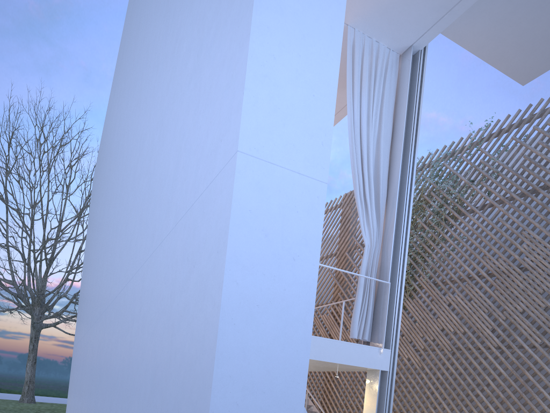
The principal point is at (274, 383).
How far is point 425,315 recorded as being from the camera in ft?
17.2

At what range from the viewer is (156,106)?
5.74ft

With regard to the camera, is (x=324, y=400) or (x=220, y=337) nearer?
(x=220, y=337)

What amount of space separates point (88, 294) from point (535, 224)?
15.2ft

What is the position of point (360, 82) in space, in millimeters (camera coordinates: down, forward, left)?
(-2289, 3355, -650)

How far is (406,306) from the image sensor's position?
5.49m

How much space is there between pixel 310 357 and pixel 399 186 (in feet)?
5.24

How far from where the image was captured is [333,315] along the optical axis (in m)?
6.75

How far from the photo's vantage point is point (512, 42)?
353cm

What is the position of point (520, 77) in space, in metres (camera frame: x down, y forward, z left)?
(-2.69, 3.88, -2.15)

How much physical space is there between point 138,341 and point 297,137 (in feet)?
3.00

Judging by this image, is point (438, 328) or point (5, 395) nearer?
point (438, 328)

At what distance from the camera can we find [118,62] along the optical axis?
4.45m

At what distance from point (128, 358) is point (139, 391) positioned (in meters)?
0.34

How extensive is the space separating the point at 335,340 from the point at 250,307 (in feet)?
7.85

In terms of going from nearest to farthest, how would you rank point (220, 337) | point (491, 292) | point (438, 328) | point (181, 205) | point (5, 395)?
point (220, 337), point (181, 205), point (491, 292), point (438, 328), point (5, 395)

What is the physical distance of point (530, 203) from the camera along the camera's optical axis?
4382mm

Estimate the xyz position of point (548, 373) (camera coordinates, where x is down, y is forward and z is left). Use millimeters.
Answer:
(-101, 4076, -2519)

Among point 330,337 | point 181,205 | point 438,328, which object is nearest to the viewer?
point 181,205

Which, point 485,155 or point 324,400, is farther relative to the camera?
point 324,400

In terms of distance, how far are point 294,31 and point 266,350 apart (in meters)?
0.60

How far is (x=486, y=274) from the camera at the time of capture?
15.2ft

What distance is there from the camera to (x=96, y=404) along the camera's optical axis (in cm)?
269
